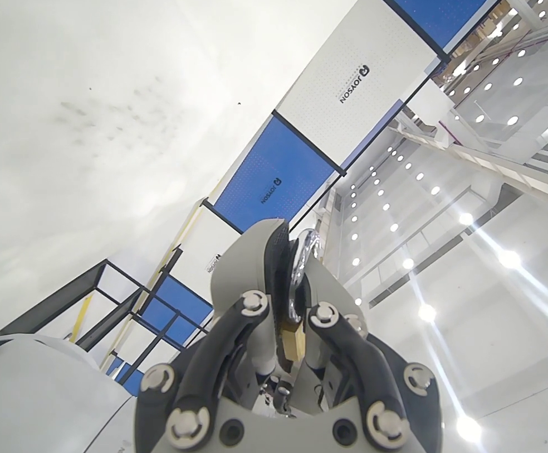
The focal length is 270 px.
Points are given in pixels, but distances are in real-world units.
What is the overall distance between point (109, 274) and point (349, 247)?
32.592ft

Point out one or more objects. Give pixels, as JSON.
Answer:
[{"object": "shackle", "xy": [306, 255]}]

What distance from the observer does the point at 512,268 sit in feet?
21.061

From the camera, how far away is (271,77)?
0.430m

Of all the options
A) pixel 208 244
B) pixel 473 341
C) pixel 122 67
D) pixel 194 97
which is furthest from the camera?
pixel 473 341

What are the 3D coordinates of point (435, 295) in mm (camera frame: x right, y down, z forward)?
(5166, 2185, 7949)

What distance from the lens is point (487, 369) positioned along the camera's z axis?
5670 mm

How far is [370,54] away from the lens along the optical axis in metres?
2.675

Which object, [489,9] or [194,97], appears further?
[489,9]

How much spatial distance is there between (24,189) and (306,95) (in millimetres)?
3231

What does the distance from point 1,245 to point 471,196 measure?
434.04 inches

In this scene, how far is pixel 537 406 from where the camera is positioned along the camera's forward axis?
446.7 cm

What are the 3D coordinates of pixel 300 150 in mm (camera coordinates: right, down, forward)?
(326, -925, 3321)

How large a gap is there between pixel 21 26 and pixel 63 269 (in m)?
0.277

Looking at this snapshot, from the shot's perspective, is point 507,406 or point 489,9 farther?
point 507,406

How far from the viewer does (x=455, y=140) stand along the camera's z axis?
9533 millimetres

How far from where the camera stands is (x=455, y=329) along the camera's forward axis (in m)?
6.869

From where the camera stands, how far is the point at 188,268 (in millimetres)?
5192
